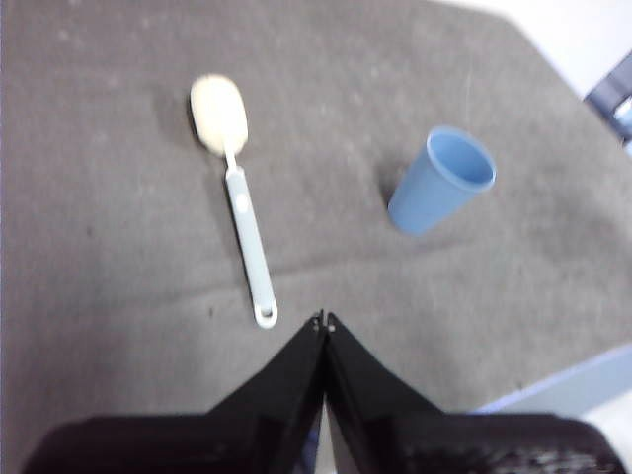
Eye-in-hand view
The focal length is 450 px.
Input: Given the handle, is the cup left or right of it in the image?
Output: right
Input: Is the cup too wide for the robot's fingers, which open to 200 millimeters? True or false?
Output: false
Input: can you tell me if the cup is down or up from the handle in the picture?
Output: up
